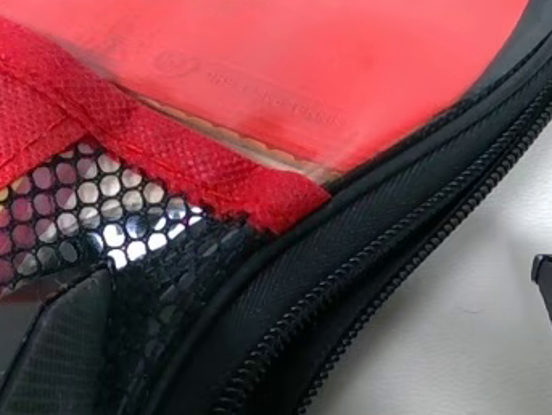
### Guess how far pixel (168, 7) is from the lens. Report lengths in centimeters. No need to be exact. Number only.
13

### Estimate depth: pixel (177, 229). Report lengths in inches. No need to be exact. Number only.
4

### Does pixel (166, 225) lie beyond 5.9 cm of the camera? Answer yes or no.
Yes

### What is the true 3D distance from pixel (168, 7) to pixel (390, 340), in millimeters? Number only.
77

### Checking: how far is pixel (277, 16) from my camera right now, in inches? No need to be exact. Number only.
5

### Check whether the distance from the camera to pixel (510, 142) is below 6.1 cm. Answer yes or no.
No

